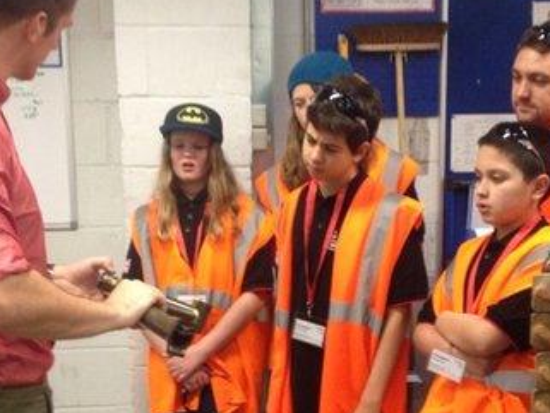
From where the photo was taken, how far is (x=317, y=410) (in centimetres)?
216

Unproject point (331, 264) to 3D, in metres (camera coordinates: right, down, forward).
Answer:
(0.15, 0.16, 2.15)

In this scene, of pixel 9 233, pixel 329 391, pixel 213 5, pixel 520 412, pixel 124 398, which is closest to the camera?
pixel 9 233

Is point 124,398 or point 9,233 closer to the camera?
point 9,233

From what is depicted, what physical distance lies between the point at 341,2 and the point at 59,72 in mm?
1008

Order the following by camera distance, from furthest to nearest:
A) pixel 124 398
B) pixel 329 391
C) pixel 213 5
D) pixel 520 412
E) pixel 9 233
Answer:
pixel 124 398, pixel 213 5, pixel 329 391, pixel 520 412, pixel 9 233

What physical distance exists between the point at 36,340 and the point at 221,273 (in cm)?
100

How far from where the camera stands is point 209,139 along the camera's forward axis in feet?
7.84

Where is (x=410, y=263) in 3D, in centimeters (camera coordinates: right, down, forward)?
(36, 15, 212)

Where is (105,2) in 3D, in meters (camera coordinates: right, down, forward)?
(-0.58, -0.70, 2.81)

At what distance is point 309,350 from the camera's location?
217 cm

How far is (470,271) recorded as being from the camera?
1.83m

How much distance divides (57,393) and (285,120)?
51.4 inches

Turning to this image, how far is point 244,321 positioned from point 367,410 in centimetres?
47

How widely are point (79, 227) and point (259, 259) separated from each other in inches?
33.6

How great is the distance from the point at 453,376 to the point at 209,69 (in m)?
1.26

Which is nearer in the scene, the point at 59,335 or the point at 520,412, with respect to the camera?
the point at 59,335

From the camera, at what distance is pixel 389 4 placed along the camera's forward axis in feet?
9.33

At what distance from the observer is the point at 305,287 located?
218 cm

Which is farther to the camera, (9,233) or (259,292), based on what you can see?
(259,292)

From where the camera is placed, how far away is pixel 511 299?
1.68 meters

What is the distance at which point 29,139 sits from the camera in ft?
9.30

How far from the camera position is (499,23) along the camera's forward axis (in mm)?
2887
